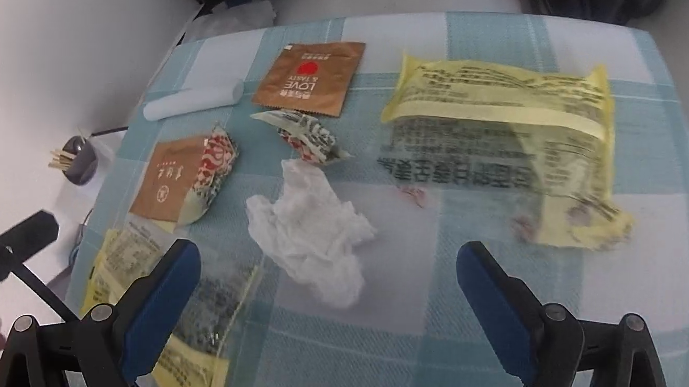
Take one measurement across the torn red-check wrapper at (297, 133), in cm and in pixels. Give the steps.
Real span ≈ 2.0 cm
Edges: (290, 143), (312, 116)
Span in the image = √((312 - 290)² + (143 - 116)²) = 35 px
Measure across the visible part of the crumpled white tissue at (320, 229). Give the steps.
Real span ≈ 4.5 cm
Edges: (283, 270), (347, 201)
Span in the image = √((347 - 283)² + (270 - 201)²) = 94 px
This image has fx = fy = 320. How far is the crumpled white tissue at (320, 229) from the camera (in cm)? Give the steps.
Depth = focal length × real span / span in the image = 320 × 4.5 / 94 = 15.3 cm
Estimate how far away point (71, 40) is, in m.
0.672
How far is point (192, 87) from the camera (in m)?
0.256
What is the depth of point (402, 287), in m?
0.132
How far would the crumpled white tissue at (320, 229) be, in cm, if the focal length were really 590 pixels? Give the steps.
Depth = focal length × real span / span in the image = 590 × 4.5 / 94 = 28.2 cm
